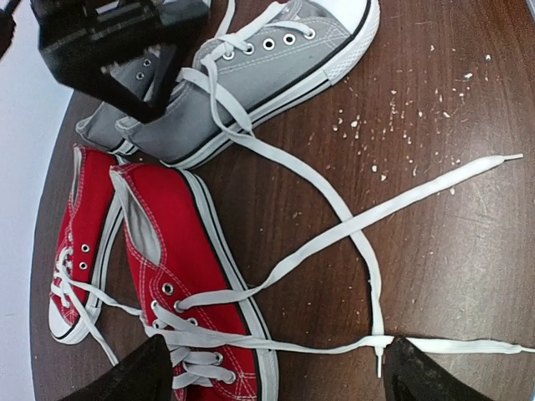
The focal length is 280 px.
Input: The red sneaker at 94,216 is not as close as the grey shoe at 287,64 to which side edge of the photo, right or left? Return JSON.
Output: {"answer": "right"}
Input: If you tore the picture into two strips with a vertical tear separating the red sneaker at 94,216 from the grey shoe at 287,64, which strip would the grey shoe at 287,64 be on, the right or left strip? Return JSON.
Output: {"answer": "right"}
